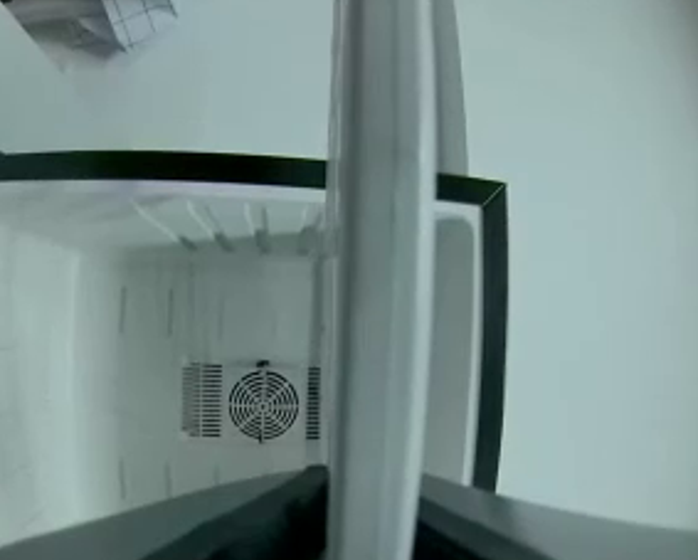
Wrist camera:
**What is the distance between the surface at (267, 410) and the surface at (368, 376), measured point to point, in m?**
0.398 m

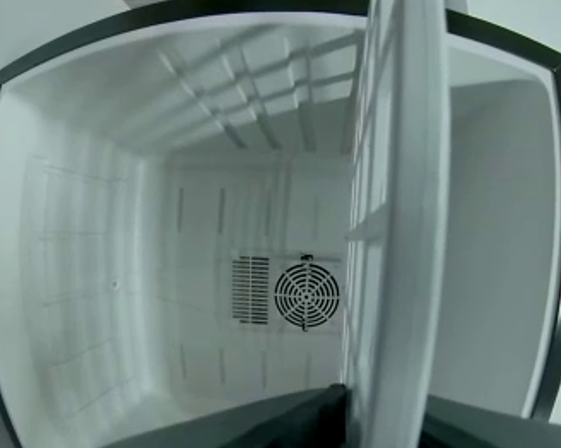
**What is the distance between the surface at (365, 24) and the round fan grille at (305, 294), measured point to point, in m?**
0.280 m

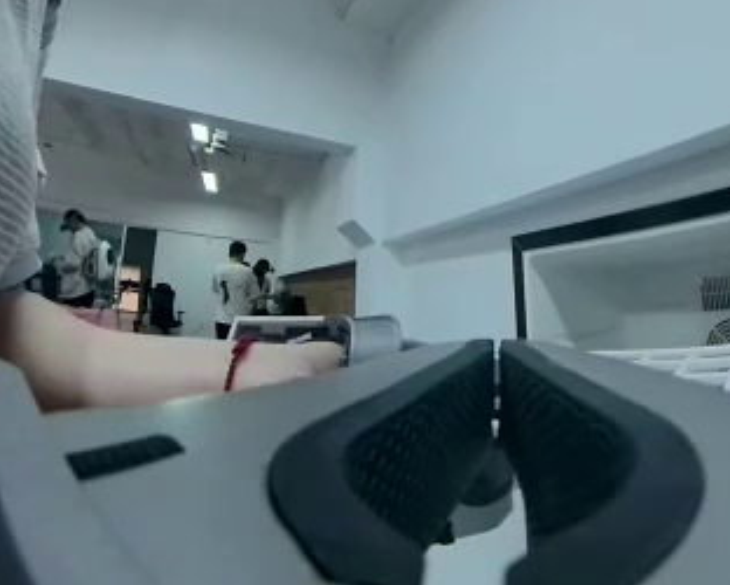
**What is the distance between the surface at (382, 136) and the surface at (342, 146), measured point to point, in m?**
0.295 m

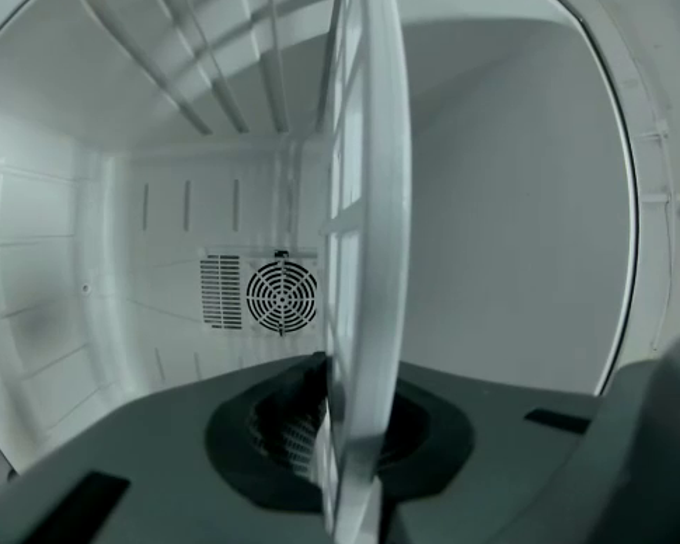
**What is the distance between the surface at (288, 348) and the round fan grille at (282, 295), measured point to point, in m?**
0.071 m

